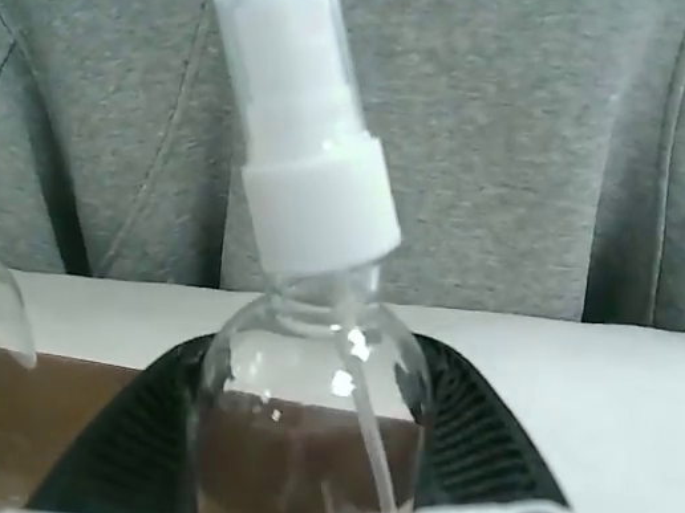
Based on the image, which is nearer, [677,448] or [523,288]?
[677,448]

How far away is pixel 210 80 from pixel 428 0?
0.353 feet

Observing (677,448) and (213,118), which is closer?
(677,448)

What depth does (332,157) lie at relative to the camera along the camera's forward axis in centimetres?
9.1

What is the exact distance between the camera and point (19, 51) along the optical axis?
318 mm

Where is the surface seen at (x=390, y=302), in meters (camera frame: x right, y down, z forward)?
(0.024, 0.023, 0.301)

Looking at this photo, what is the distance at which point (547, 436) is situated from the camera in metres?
0.220

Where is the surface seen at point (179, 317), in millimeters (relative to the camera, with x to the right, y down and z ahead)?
(-83, 31, 304)

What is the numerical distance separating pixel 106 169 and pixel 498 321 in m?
0.221

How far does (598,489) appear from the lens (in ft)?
0.650

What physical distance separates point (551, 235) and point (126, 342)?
205mm

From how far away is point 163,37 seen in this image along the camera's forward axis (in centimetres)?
28.5

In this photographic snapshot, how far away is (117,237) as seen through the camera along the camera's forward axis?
34.4cm

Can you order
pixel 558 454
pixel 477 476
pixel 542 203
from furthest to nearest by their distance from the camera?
pixel 542 203, pixel 558 454, pixel 477 476

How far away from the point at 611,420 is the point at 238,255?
7.51 inches

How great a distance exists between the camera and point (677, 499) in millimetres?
194

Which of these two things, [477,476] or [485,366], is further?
[485,366]

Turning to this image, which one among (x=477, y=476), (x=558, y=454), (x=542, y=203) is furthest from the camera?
(x=542, y=203)

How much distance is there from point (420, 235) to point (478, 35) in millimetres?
91

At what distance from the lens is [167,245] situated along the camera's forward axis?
0.338 m

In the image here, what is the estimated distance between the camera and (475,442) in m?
0.093

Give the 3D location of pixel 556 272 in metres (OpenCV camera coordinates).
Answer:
(0.100, 0.007, 0.280)

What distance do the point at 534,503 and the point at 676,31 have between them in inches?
9.16
